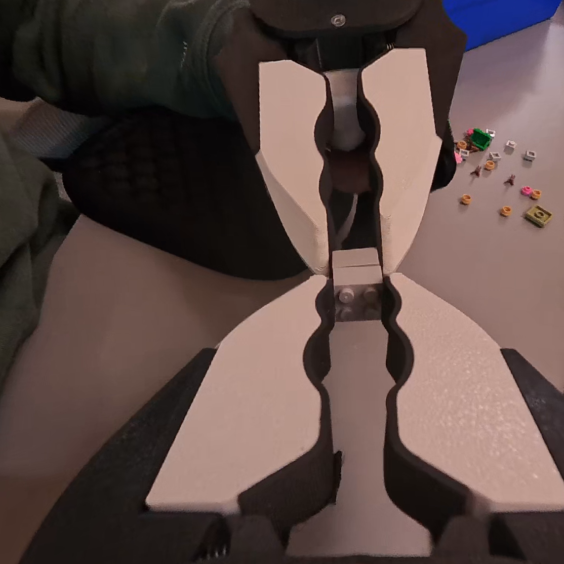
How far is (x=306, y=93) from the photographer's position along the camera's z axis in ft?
0.536

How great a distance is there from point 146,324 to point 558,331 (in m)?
0.244

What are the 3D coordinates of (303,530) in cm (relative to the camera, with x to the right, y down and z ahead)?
(1.1, 11.0, 17.5)

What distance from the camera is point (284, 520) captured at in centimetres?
7.0

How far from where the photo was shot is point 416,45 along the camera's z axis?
161 mm

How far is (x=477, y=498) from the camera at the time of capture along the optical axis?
0.187 feet

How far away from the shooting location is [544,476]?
58 millimetres

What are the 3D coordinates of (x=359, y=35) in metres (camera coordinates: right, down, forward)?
(0.034, -0.099, 0.169)

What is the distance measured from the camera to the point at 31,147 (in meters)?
0.361

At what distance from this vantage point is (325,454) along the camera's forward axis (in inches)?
2.78

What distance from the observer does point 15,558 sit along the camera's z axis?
18.1cm

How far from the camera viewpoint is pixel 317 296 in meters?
0.114

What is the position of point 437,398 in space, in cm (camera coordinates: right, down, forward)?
(3.1, 2.4, 7.6)
